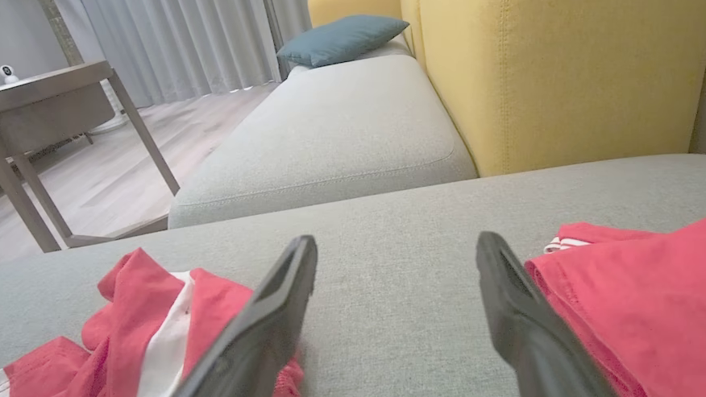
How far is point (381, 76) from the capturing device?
1228mm

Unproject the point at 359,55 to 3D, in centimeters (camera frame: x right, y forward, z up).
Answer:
(2.9, 173.5, 61.4)

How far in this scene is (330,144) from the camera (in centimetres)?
74.3

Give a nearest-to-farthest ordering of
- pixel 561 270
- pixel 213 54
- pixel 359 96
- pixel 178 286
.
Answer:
pixel 561 270 → pixel 178 286 → pixel 359 96 → pixel 213 54

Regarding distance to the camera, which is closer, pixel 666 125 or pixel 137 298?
pixel 137 298

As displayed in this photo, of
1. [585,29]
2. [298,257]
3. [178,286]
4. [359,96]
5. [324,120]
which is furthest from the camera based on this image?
[359,96]

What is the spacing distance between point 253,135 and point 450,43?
18.14 inches

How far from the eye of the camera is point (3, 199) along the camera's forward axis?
225.4 cm

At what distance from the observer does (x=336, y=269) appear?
35.4 cm

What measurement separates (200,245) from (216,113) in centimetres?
279.5

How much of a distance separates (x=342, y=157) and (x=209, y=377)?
640 millimetres

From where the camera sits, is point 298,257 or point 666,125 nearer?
point 298,257

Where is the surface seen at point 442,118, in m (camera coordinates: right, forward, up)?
(0.186, 0.810, 0.165)

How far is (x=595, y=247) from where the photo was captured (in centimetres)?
26.5

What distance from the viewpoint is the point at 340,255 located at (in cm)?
37.2

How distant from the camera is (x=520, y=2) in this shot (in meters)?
0.489

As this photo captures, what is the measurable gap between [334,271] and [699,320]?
257 millimetres

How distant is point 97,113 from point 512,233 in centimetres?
120.8

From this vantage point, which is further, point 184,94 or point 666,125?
point 184,94

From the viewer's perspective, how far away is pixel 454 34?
751mm

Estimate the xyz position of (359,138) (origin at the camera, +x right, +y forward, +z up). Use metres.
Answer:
(0.012, 0.734, 0.109)

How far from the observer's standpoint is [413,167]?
0.658 m

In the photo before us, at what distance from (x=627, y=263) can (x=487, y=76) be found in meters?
0.394
